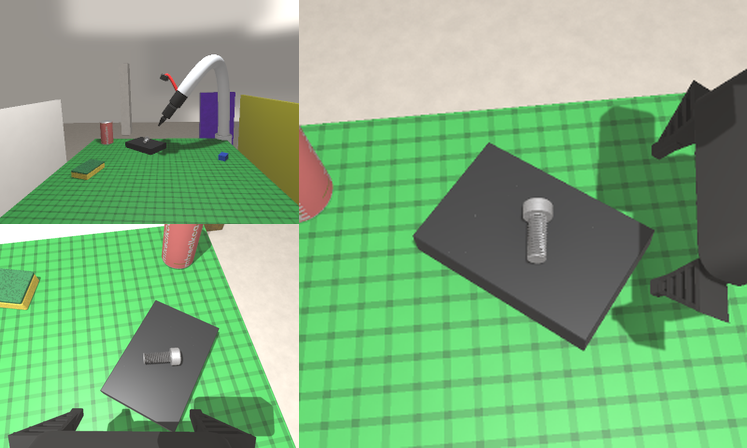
Q: So how far away from us is the can located at x=180, y=244 in this picture? Give it in millimeters.
A: 361
Q: Okay, the surface at x=129, y=419 versus the sponge located at x=17, y=288: which one's closer to the camera?
A: surface at x=129, y=419
Q: Pick the farther one: the box located at x=161, y=380 or the surface at x=219, y=336.
A: surface at x=219, y=336
Q: Estimate the camera's range to the surface at x=272, y=355. Give it in millimeters.
A: 1222
